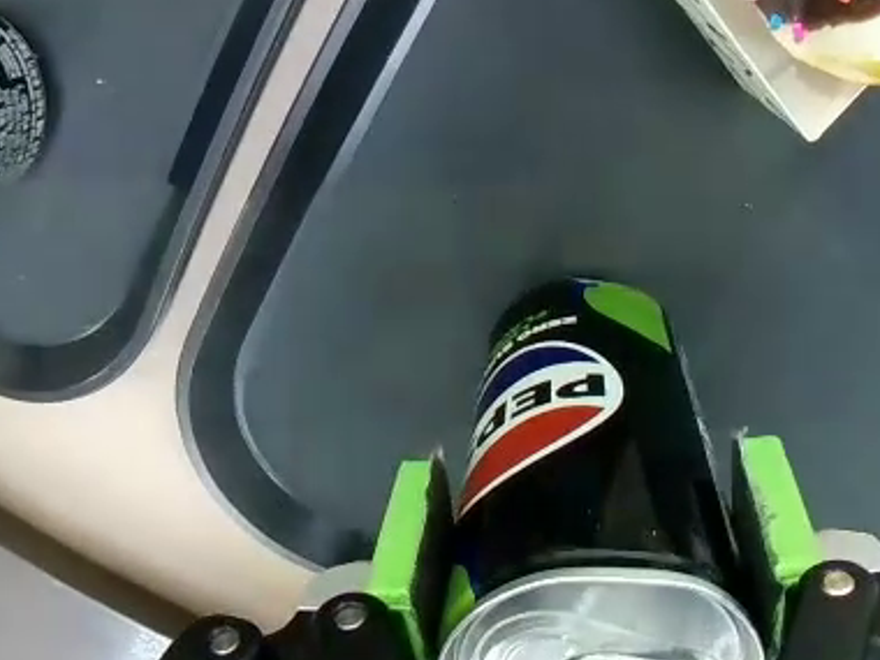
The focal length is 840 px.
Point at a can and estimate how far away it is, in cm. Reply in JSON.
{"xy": [605, 654], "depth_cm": 10.8}
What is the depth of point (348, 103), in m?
0.204
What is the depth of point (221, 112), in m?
0.204
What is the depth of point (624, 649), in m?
0.107
